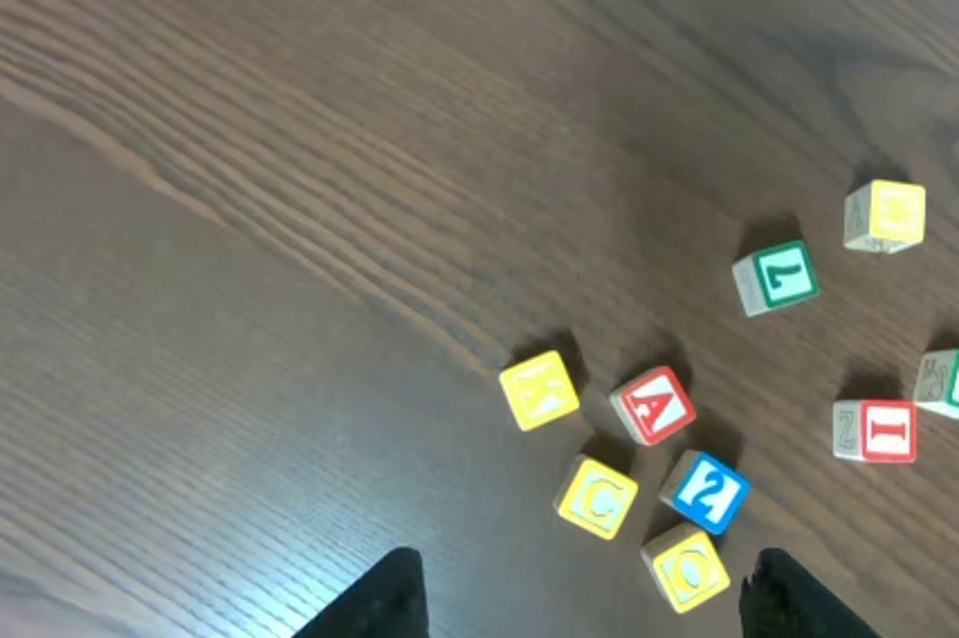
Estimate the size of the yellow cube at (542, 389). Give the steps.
Physical size ≈ 3.0 cm
Opposite edges: (511, 402), (569, 378)
Size in the image = √((569 - 511)² + (402 - 378)²) = 63 px
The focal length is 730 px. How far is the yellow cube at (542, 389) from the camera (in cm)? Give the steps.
Depth = focal length × physical size / size in the image = 730 × 3.0 / 63 = 34.8 cm
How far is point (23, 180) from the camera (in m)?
0.357
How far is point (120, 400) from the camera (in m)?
0.353
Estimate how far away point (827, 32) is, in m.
0.419
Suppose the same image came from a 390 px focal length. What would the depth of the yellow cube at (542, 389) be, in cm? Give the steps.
Depth = focal length × physical size / size in the image = 390 × 3.0 / 63 = 18.6 cm
